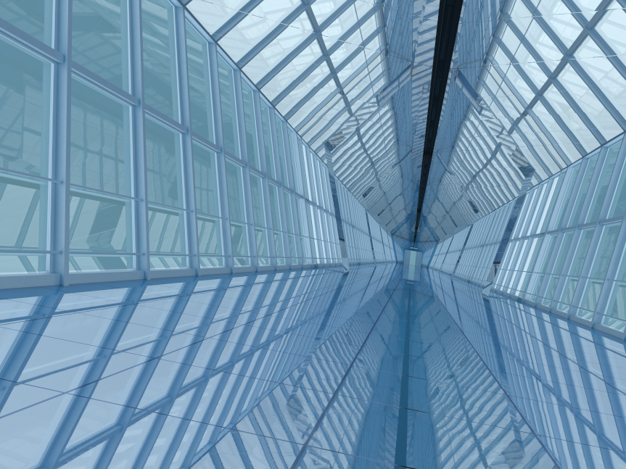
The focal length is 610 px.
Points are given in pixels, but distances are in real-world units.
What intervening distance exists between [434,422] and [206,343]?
1728 millimetres

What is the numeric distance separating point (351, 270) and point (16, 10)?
104 feet

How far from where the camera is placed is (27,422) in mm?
2441

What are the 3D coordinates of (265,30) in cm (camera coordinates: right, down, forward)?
(-86, -347, 1038)

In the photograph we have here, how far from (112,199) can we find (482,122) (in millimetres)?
23596

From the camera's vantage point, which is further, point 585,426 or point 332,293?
point 332,293

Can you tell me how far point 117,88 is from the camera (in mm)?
7819

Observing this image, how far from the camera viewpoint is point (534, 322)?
1194cm

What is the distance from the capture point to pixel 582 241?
29.8m

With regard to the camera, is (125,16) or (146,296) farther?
(125,16)

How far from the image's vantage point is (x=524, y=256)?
21662mm

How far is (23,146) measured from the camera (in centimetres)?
3791

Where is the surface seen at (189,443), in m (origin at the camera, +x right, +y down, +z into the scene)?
(-0.43, 0.69, 2.51)

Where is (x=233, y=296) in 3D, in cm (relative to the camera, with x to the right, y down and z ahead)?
(-94, 68, 793)

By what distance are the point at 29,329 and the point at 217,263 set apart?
76.9 feet

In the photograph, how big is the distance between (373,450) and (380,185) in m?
28.8

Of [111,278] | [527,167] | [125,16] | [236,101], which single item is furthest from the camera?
[125,16]

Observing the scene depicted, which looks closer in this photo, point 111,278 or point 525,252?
point 111,278

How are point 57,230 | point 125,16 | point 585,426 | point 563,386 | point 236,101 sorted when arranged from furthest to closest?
point 125,16
point 236,101
point 57,230
point 563,386
point 585,426

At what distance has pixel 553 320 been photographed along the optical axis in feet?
45.3

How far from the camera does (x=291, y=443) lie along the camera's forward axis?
270 cm

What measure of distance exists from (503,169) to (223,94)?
16536 mm

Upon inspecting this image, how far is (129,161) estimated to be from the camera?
106 feet
